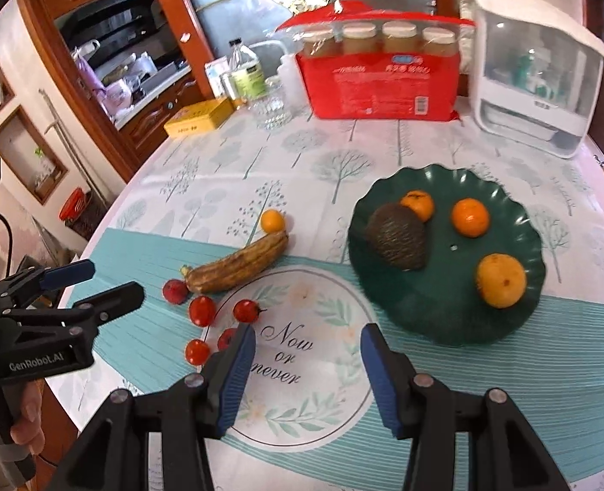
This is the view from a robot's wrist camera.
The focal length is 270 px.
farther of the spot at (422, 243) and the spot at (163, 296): The spot at (163, 296).
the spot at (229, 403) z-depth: 7.1 centimeters.
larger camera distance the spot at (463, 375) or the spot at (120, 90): The spot at (120, 90).
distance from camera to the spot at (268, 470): 18.3 centimeters.
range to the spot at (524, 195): 28.5 centimeters.
